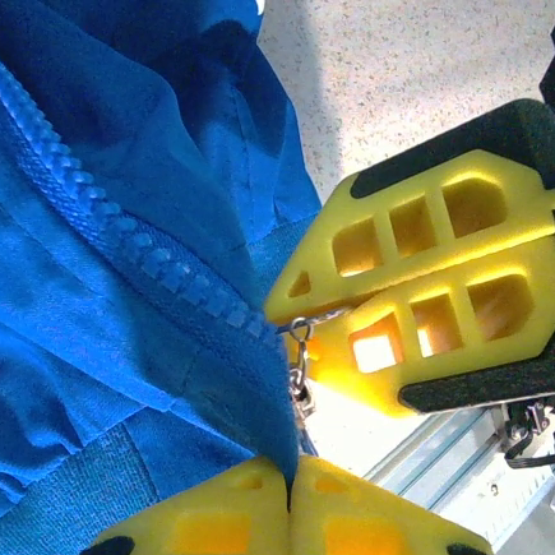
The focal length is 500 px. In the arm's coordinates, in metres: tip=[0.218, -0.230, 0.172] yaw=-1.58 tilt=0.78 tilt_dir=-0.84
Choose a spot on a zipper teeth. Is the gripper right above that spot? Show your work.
Zipper teeth: pixel (163, 264)
Spot straight below the gripper: (175, 433)
Offset right in the image ≈ -0.015 m
Offset up in the image ≈ 0.043 m
Image right, in the arm's axes = (cos(yaw), sin(yaw)) = (cos(-1.58), sin(-1.58)) = (-0.009, -1.000)
Image up, in the arm's axes = (-sin(yaw), cos(yaw)) = (1.000, -0.009)
Move = offset right × image right + offset up × image up = -0.015 × (-0.009, -1.000) + 0.043 × (1.000, -0.009) = (0.043, 0.015) m
Goal = tip + move = (0.218, -0.230) + (0.043, 0.015) = (0.261, -0.215) m
Length of the move = √(0.043² + 0.015²) = 0.046 m
Lined up (within 0.02 m)? 0.046 ≥ 0.02, so no
